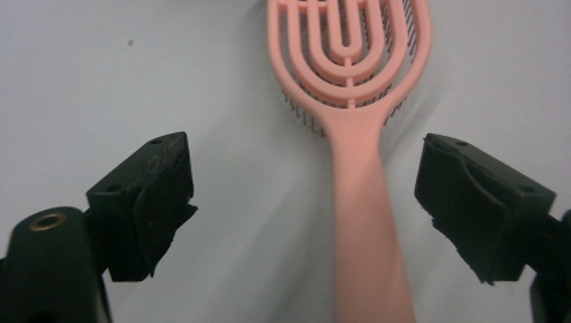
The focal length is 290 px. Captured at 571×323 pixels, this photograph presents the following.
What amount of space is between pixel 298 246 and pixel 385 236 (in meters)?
0.04

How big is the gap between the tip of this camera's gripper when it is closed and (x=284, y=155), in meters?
0.04

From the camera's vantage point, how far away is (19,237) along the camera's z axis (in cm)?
6.1

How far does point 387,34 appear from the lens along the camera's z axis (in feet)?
0.47

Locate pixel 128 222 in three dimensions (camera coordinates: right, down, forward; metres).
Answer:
(-0.036, 0.014, 0.067)

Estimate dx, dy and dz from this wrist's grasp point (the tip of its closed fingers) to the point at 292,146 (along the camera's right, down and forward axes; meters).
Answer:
(-0.006, -0.010, 0.045)

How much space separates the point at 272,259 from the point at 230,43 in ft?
0.43

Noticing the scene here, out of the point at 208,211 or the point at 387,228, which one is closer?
the point at 387,228

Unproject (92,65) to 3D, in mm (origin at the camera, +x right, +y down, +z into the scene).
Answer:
(-122, -61, 183)

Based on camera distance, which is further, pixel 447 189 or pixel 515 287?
pixel 515 287

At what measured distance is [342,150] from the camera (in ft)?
0.41

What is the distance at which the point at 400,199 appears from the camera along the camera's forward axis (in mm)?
143

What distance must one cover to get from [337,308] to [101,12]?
0.23 m

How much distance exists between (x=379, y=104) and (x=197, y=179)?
0.319 ft

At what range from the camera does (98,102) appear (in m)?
0.17

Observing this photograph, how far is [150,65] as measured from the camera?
18.0 cm

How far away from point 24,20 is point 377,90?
240 mm

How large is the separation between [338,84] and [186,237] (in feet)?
0.34

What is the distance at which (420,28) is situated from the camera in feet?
0.44

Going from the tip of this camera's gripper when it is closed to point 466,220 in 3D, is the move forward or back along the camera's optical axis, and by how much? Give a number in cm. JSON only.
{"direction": "back", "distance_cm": 3.2}

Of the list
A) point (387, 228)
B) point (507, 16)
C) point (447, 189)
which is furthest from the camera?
point (507, 16)

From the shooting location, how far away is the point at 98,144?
0.535ft

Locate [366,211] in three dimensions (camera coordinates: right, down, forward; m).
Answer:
(0.031, 0.019, 0.113)

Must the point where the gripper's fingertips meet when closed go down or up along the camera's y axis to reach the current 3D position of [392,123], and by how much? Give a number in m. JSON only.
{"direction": "up", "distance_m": 0.023}

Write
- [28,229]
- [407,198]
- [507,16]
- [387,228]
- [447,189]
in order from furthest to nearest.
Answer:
[507,16] → [407,198] → [387,228] → [447,189] → [28,229]

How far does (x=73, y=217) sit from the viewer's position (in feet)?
0.22

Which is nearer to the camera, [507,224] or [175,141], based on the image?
[507,224]
